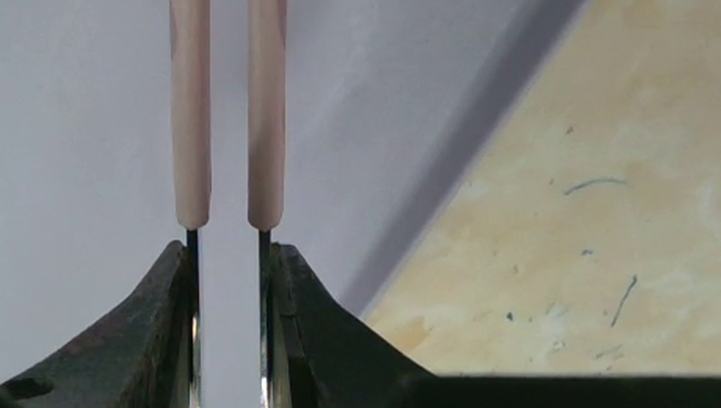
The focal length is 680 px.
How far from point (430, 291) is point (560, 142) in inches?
2.64

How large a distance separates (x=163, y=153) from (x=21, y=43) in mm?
50

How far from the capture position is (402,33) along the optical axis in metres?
0.182

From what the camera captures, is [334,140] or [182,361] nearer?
[182,361]

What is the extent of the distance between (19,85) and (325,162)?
9.0 cm

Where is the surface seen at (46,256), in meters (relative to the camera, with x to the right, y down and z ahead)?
(-0.104, 0.018, 0.212)

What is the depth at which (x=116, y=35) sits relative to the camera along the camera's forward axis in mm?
170

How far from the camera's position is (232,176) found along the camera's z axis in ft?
0.662

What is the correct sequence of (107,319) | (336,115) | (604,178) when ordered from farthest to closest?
(604,178)
(336,115)
(107,319)

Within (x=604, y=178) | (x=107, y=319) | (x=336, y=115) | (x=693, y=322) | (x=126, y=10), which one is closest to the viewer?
(x=107, y=319)

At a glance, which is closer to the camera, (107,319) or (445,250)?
(107,319)

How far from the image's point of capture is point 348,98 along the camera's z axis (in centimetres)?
19.2

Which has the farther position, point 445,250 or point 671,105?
point 445,250

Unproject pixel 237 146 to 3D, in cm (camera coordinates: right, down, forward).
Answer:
(-3.6, -1.7, 19.6)

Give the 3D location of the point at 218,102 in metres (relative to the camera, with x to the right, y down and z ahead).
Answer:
(-0.040, -0.028, 0.185)

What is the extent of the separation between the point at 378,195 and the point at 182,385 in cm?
11.7

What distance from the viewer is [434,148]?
0.206 metres

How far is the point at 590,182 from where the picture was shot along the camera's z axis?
221 millimetres

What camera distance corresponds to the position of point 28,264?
213mm

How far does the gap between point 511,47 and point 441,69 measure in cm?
1.9

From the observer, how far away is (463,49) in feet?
0.614

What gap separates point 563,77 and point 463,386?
0.175m

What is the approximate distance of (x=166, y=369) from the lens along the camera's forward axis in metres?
0.085
